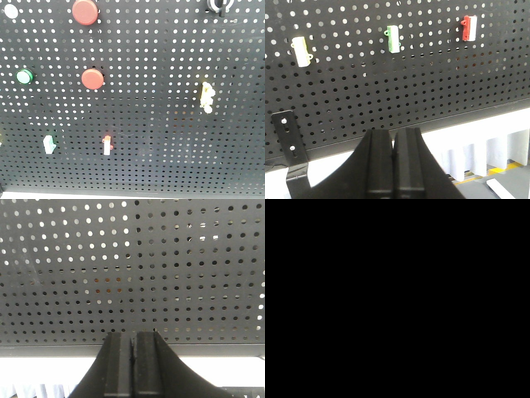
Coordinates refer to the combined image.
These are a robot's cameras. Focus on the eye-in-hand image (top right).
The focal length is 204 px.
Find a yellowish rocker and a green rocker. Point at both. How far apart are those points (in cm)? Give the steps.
Yellowish rocker: pixel (301, 50), depth ≈ 26.6 cm
Green rocker: pixel (393, 38), depth ≈ 28.8 cm
Difference in the image plane ≈ 12.1 cm
Depth difference = 28.8 − 26.6 = 2.2 cm
Distance = √(difference in the image plane² + depth difference²) = √(12.1² + 2.2²) = 12.3 cm
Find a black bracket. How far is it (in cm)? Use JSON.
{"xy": [288, 141], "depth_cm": 30.7}
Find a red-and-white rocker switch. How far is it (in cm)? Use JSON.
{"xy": [469, 27], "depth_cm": 31.7}
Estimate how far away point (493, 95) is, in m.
0.39
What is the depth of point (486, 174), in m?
1.37
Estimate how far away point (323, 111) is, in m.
0.31
